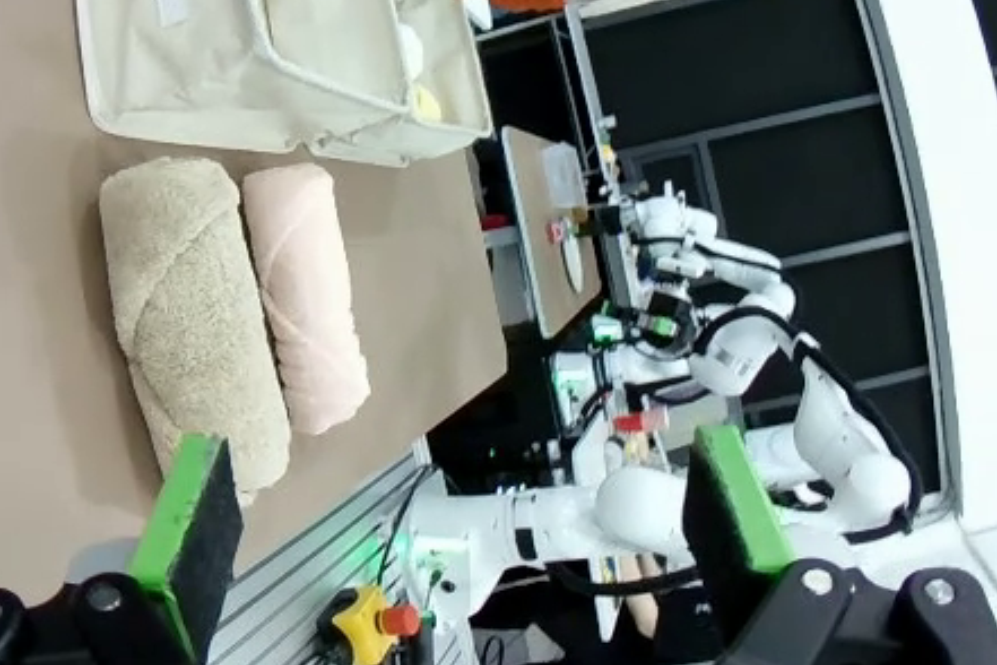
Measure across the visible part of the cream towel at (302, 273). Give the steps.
Physical size ~ 20.6 cm
Edges: (283, 169), (330, 425)
Size in the image = sqrt((330 - 283)**2 + (425 - 169)**2) = 260 px
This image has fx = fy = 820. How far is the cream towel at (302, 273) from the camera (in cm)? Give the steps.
Depth = focal length * physical size / size in the image = 820 * 20.6 / 260 = 65.0 cm
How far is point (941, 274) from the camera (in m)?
3.551
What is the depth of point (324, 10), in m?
0.739
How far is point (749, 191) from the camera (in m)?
4.058
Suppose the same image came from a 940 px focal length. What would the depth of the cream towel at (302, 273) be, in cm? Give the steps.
Depth = focal length * physical size / size in the image = 940 * 20.6 / 260 = 74.5 cm
